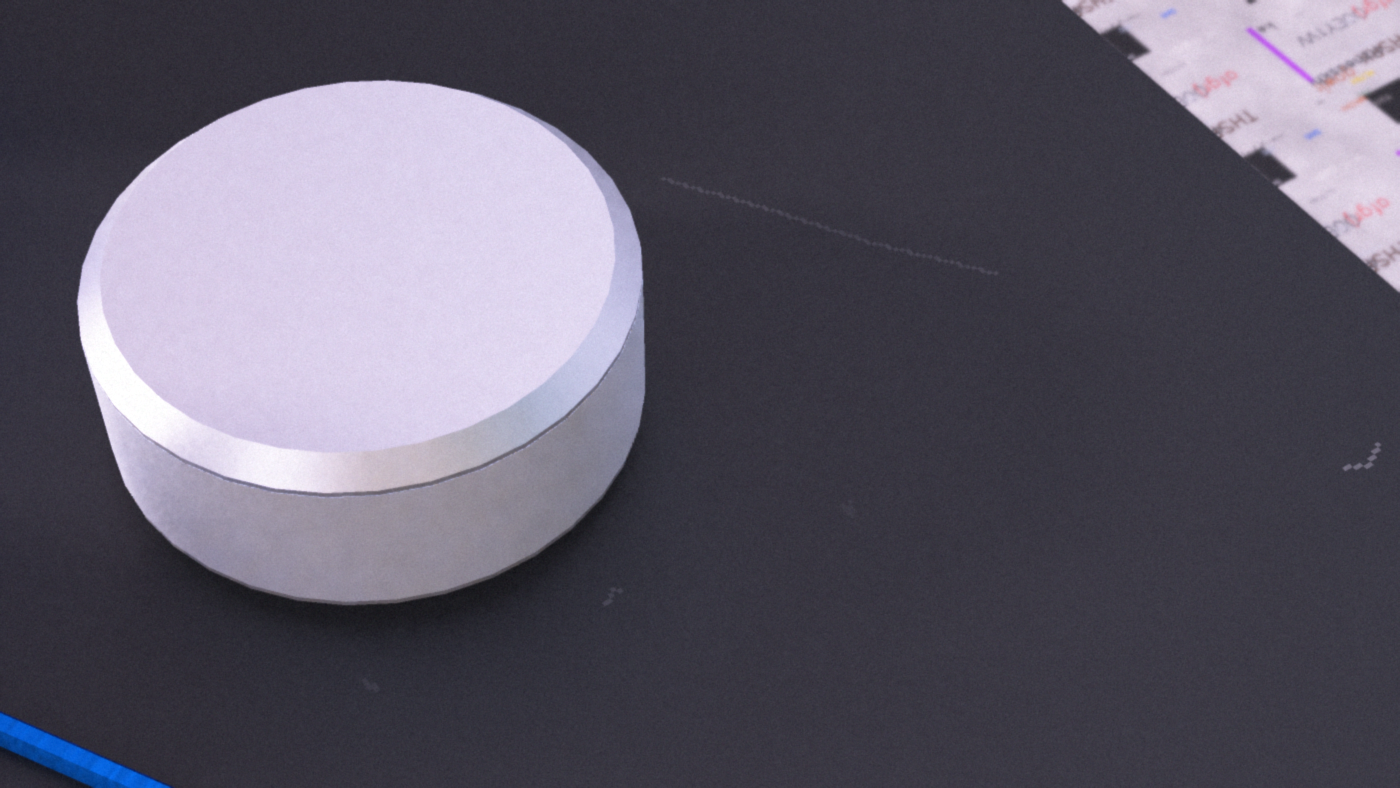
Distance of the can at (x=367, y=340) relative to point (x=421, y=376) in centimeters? Just about 1.1 centimetres.
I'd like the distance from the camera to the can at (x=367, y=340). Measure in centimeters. The can at (x=367, y=340) sits about 35.0 centimetres away.
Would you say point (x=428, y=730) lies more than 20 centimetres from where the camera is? yes
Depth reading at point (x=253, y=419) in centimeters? Approximately 34.0 centimetres.
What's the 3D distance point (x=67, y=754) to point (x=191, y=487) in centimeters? ~4.1 centimetres
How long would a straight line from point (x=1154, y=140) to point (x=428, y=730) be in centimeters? Best guess: 17.3 centimetres.
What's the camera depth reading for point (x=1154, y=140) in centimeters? About 42.8 centimetres.
